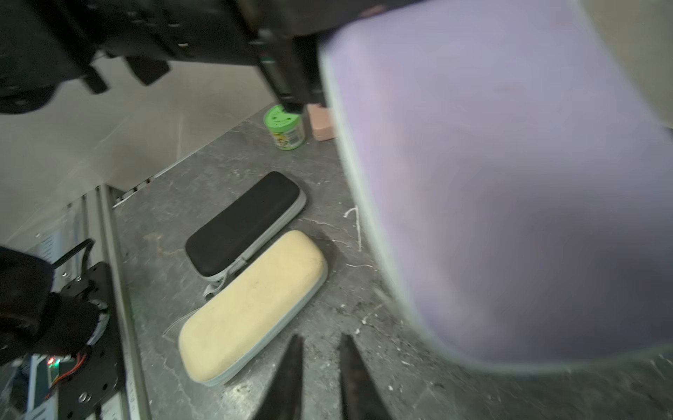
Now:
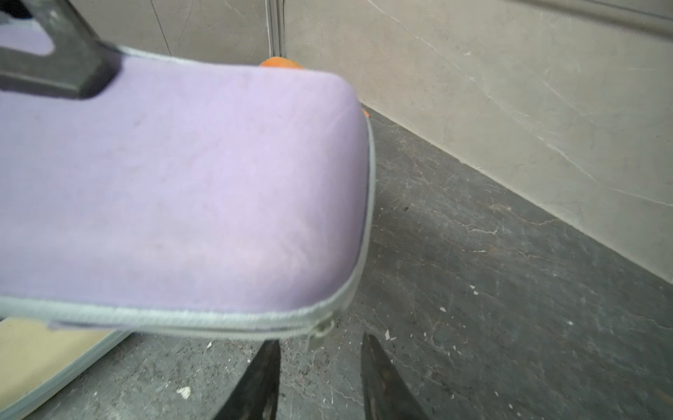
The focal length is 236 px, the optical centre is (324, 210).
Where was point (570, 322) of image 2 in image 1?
out of view
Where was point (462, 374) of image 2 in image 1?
[655, 387]
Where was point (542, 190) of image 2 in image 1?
out of view
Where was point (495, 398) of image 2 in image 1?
out of view
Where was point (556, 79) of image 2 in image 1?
out of view
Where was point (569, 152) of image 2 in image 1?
out of view
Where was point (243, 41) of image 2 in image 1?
hidden
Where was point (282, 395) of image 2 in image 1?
[429, 386]
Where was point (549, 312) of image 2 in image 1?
out of view
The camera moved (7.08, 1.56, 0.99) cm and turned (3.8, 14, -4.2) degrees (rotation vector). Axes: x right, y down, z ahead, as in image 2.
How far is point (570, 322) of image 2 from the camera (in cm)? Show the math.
Match in image 1: out of view, so can't triangulate
Estimated depth ≈ 27.5 cm
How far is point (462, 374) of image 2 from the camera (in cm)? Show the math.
Match in image 1: (655, 387)
Lens distortion: small, but non-square pixels can throw off triangulation
Estimated depth ≈ 23.8 cm
